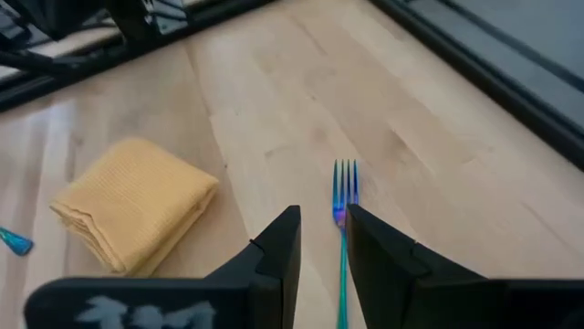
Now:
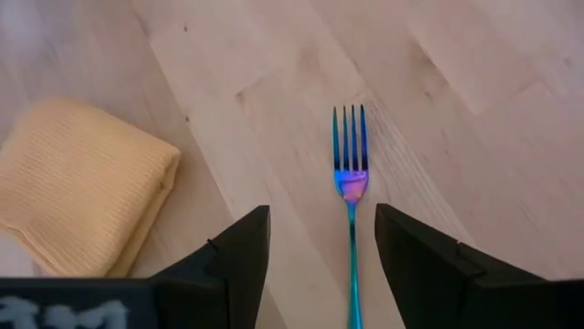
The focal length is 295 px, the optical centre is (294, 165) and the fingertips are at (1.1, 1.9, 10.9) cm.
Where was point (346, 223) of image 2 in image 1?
[339, 247]
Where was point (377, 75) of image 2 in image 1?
[366, 147]
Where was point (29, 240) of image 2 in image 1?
[93, 224]
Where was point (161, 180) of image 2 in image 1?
[199, 200]
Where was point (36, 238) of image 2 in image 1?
[100, 223]
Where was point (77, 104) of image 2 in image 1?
[150, 145]
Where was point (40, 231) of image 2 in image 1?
[103, 219]
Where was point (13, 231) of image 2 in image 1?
[83, 217]
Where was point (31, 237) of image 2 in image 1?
[97, 221]
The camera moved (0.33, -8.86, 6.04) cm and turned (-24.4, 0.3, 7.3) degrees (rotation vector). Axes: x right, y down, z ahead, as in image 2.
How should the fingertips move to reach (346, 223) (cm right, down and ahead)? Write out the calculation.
Match in image 1: (339, 247)
Lens distortion: small
Without the rotation = (339, 247) rotated by (24.4, -0.3, -7.3) degrees = (338, 113)
Parallax in y = 113 - 223 = -110 px
Pixels from centre = 113 - 165 = -52 px
Depth = (focal length × move down - pixels from centre × move ahead) / parallax = (295 × (-8.86) - (-52) × 6.04) / (-110) = (-2613.7 - (-314.08)) / (-110) = -2299.62 / (-110) = 20.9 cm
Right of the camera = (x - centre x) × depth / focal length = (346 - 294) × 20.9 / 295 = 3.7 cm
Down from the camera = (y - centre y) × depth / focal length = (223 - 165) × 20.9 / 295 = 4.1 cm
From the fingertips = (right, down, depth) - fingertips = (3.7, 4.1, 20.9) - (1.1, 1.9, 10.9) = (2.6, 2.2, 10.0) cm
Between the fingers? no
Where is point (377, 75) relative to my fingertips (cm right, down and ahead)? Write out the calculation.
Match in image 1: (366, 147)
Lens distortion: small
Without the rotation = (366, 147) rotated by (24.4, -0.3, -7.3) degrees = (362, -2)
Parallax in y = -2 - 75 = -77 px
Pixels from centre = -2 - 165 = -167 px
Depth = (focal length × move down - pixels from centre × move ahead) / parallax = (295 × (-8.86) - (-167) × 6.04) / (-77) = (-2613.7 - (-1008.68)) / (-77) = -1605.02 / (-77) = 20.8 cm
Right of the camera = (x - centre x) × depth / focal length = (377 - 294) × 20.8 / 295 = 5.9 cm
Down from the camera = (y - centre y) × depth / focal length = (75 - 165) × 20.8 / 295 = -6.3 cm
From the fingertips = (right, down, depth) - fingertips = (5.9, -6.3, 20.8) - (1.1, 1.9, 10.9) = (4.8, -8.2, 9.9) cm
Between the fingers? no
